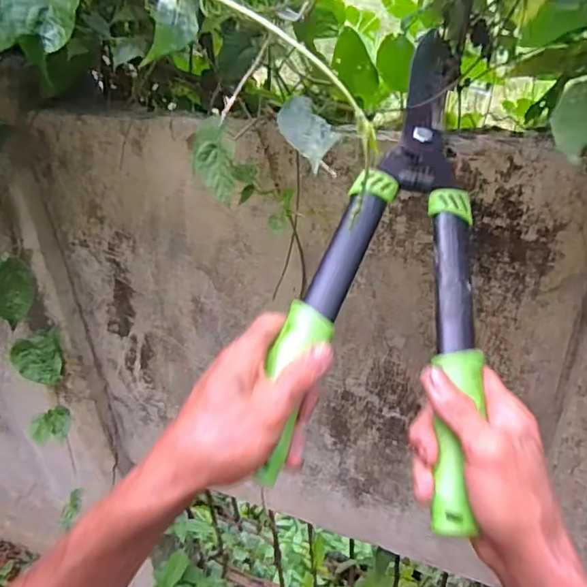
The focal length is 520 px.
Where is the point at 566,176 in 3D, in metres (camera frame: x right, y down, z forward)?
(0.263, -0.113, 0.502)

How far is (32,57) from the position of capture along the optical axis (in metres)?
0.506

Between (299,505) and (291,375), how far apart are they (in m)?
0.647

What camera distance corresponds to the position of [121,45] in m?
0.567

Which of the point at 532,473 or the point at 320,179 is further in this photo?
the point at 320,179

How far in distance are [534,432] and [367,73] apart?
483 millimetres

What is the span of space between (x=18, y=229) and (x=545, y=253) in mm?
716

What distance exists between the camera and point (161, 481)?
314mm

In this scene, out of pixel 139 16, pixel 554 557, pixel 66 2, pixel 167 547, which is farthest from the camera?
pixel 167 547

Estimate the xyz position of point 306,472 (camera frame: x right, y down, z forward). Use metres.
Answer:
(0.022, 0.300, 0.869)

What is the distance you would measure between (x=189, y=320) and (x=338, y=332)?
23.2 cm

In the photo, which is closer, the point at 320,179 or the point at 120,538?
the point at 120,538

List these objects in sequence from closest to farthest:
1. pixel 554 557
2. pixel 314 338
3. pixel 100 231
1. pixel 554 557
2. pixel 314 338
3. pixel 100 231

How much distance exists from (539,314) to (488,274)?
72 millimetres

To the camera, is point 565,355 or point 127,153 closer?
point 565,355

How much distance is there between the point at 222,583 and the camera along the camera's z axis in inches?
47.15

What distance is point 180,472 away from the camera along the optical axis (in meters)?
0.312

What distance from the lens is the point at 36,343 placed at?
0.731 metres

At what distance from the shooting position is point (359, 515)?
2.883 feet

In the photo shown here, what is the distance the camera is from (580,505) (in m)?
0.622

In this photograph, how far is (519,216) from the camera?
53.8 cm

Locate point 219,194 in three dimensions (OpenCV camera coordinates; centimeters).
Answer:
(-7.5, -10.1, 52.9)

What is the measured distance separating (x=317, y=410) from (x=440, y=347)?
42.4cm
